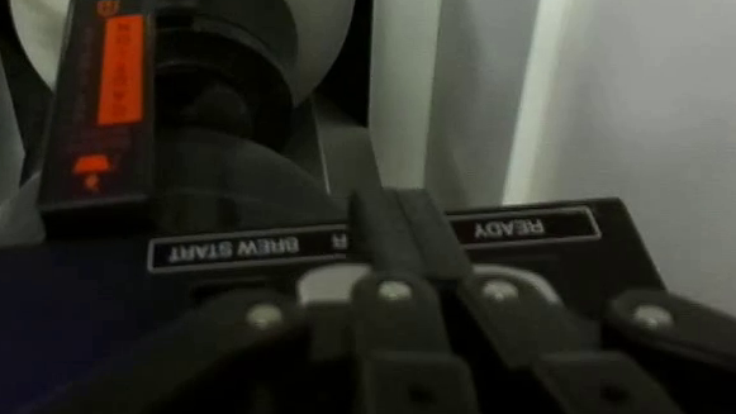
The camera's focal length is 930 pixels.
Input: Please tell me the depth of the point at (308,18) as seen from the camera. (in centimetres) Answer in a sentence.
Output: Measured from the camera, the point at (308,18) is 41.7 centimeters away.
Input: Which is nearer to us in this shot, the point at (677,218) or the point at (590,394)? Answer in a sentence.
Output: Between the point at (677,218) and the point at (590,394), the lens is nearest to the point at (590,394).
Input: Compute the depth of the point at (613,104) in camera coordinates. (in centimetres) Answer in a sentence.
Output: The point at (613,104) appears at a camera distance of 38.6 centimeters.
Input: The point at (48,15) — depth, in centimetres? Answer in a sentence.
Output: Seen from the camera, the point at (48,15) lies at a depth of 40.7 centimeters.
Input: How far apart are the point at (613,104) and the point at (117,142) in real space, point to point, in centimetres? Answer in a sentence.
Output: From the point at (613,104) to the point at (117,142) it is 24.0 centimeters.
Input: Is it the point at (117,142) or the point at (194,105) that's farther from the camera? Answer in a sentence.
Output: Depth comparison of the point at (117,142) and the point at (194,105): the farther is the point at (194,105).
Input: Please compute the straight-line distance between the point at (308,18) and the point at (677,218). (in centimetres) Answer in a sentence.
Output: The estimated distance from the point at (677,218) to the point at (308,18) is 17.3 centimeters.
